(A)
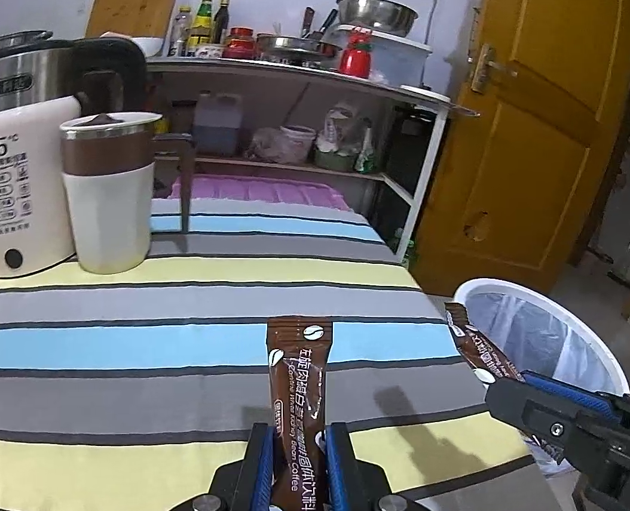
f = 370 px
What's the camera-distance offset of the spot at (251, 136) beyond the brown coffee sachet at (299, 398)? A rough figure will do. by 44 in
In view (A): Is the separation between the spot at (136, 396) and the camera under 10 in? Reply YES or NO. YES
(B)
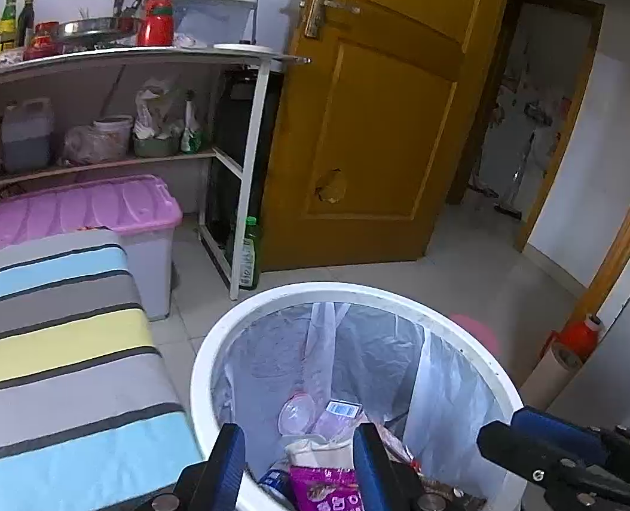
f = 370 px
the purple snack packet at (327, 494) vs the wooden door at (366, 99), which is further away That would be the wooden door.
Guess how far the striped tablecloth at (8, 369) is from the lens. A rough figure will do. The depth is 7 in.
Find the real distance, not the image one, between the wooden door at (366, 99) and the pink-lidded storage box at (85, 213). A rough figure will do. 35 in
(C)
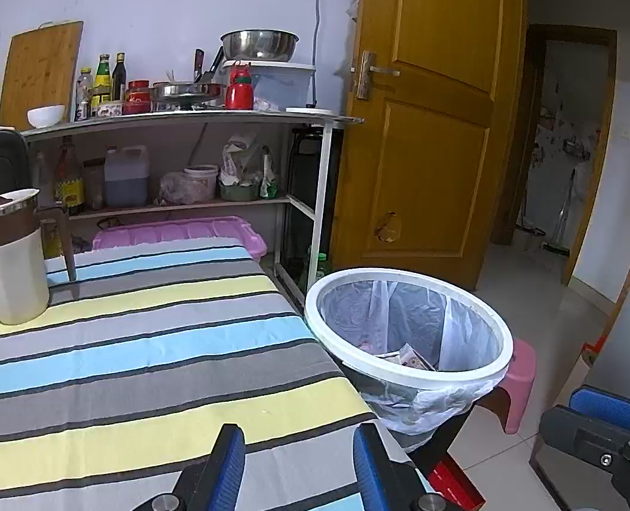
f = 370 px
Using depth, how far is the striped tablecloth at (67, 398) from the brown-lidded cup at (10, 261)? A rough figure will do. Around 7 in.
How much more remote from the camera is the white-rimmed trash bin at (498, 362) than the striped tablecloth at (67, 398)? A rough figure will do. 4 in behind.
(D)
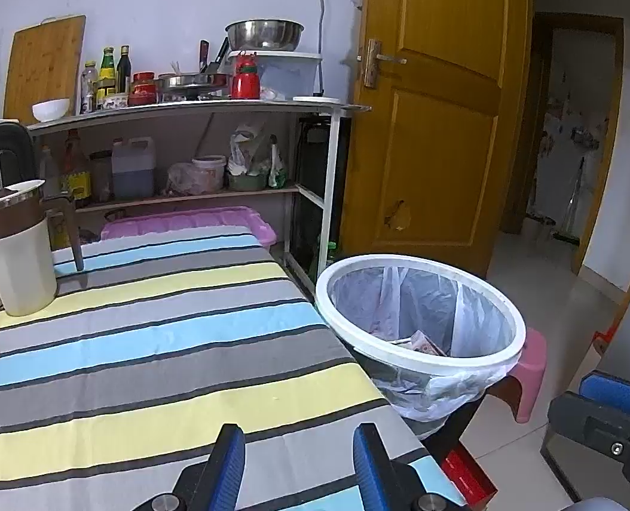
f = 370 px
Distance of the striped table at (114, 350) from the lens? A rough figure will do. The camera is 11 in from the striped table at (114, 350).
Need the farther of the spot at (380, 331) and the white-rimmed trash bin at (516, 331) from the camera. The spot at (380, 331), I'd say.
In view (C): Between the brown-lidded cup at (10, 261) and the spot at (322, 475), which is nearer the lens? The spot at (322, 475) is closest.
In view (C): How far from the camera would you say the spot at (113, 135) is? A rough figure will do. That's 46 in.
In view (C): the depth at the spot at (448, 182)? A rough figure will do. About 57 in.
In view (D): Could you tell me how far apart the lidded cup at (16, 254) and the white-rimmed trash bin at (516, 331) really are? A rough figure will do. That's roughly 21 in.
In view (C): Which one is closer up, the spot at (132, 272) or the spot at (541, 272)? The spot at (132, 272) sits closer.
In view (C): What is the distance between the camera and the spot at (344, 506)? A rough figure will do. Maybe 7 in.
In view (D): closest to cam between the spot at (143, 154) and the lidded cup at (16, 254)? Going with the lidded cup at (16, 254).
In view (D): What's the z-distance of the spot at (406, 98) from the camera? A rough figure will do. I'd estimate 48 in.
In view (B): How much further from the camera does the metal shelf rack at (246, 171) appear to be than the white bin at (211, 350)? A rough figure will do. By about 28 in.
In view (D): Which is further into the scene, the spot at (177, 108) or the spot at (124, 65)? It would be the spot at (124, 65).
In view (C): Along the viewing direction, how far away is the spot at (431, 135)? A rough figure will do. It's roughly 53 in from the lens.
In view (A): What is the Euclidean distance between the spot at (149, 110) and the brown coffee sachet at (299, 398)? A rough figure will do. roughly 47 in
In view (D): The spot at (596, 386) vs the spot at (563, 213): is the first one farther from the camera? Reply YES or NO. NO
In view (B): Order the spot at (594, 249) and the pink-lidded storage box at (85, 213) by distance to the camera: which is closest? The pink-lidded storage box at (85, 213).
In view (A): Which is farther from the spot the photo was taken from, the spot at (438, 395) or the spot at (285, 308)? the spot at (285, 308)
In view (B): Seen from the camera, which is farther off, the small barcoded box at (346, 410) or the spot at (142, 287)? The spot at (142, 287), it's more distant.
